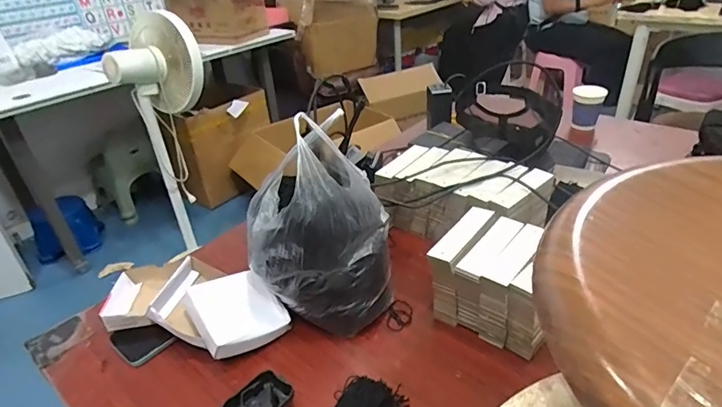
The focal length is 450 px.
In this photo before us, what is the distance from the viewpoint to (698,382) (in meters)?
0.174

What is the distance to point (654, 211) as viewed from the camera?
0.272 meters

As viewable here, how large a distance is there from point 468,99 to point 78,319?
2.300 ft

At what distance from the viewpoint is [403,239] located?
75.8 cm

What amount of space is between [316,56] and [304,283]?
83.03 inches

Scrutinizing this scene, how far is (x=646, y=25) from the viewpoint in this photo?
85.20 inches

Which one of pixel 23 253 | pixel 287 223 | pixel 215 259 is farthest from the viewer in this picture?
pixel 23 253

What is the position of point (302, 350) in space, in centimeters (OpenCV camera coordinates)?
(-7.5, 18.9, 58.2)

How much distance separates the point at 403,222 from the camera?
30.41 inches

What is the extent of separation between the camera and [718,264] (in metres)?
0.236

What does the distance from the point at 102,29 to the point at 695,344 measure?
2508 mm

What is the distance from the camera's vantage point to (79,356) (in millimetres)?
595

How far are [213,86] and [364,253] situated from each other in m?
2.195

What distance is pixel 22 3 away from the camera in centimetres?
191.2

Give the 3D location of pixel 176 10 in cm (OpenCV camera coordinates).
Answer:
(-79.0, -82.7, 193.4)

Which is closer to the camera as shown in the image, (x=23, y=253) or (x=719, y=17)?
(x=719, y=17)

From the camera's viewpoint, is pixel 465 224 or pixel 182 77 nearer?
pixel 465 224

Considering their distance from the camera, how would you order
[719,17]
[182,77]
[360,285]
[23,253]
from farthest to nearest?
1. [23,253]
2. [719,17]
3. [182,77]
4. [360,285]

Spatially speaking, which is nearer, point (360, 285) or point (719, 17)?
point (360, 285)

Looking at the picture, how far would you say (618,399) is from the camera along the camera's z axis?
173mm

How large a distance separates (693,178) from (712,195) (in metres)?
0.018

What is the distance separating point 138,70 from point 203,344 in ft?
3.774

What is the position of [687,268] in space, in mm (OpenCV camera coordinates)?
(168, 34, 233)
